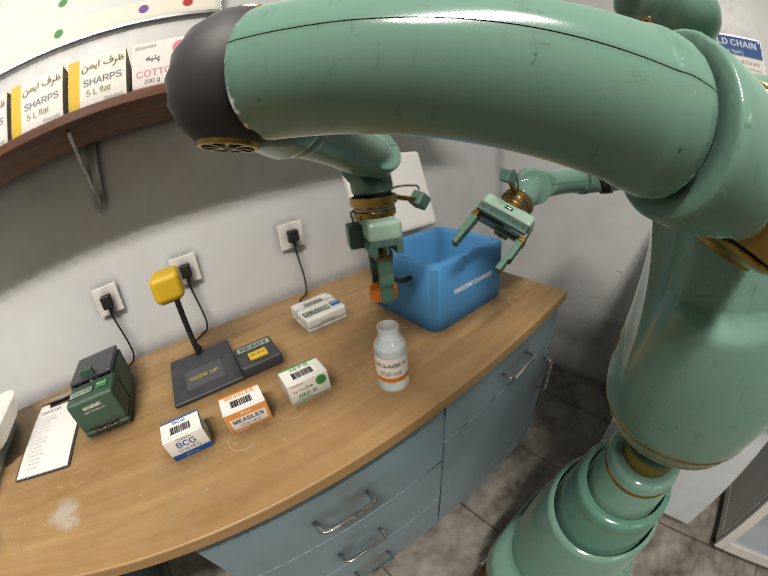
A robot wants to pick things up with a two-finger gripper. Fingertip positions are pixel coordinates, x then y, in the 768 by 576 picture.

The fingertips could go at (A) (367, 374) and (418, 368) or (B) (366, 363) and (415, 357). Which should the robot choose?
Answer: B

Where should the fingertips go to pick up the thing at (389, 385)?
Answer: [[366, 364], [415, 361]]

